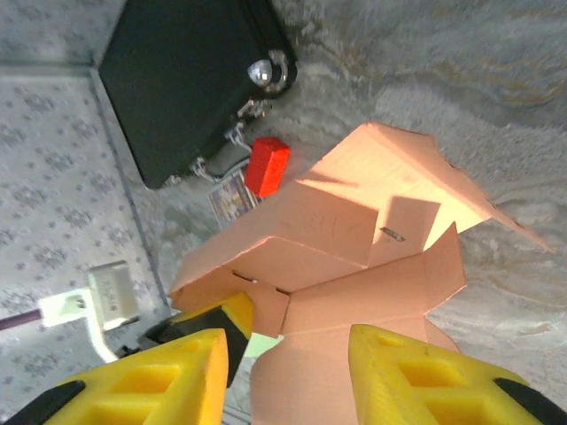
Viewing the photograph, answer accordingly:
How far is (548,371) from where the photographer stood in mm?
264

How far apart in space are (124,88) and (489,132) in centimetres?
44.0

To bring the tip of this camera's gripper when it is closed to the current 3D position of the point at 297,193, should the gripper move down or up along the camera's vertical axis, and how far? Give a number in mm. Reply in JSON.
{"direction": "up", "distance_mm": 45}

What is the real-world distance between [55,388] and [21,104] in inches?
30.11

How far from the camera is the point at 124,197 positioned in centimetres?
73.7

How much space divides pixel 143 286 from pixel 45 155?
0.32 meters

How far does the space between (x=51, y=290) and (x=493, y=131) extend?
715 mm

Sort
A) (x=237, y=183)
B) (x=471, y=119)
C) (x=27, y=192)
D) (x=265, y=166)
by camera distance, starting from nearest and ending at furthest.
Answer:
(x=471, y=119) → (x=265, y=166) → (x=237, y=183) → (x=27, y=192)

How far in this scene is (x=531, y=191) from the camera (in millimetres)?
242

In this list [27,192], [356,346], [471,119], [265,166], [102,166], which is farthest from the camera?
[102,166]

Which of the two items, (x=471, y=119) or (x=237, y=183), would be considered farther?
(x=237, y=183)

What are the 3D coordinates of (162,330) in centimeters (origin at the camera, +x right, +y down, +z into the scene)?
(-9.1, 8.7, 25.6)

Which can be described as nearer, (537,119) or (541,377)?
(537,119)

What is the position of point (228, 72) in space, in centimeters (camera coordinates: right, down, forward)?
(-5.3, -13.2, 32.2)

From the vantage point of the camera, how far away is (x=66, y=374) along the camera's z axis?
2.029 feet

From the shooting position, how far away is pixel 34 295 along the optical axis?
0.61m

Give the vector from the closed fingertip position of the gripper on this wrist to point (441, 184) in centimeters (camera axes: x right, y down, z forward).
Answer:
(7.2, -4.9, 6.6)

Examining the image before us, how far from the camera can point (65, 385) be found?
64 mm

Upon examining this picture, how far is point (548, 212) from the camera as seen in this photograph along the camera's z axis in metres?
0.24

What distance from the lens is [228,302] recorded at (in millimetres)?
264

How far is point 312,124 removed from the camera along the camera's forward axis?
13.95 inches

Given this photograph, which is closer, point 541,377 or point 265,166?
point 541,377

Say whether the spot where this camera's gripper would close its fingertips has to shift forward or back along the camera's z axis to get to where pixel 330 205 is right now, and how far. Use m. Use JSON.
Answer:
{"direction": "forward", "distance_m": 0.076}

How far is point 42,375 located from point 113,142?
1.458 feet

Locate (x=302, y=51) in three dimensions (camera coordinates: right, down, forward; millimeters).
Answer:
(18, -159, 339)

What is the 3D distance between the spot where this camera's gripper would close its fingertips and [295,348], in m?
0.20

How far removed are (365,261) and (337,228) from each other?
2.0cm
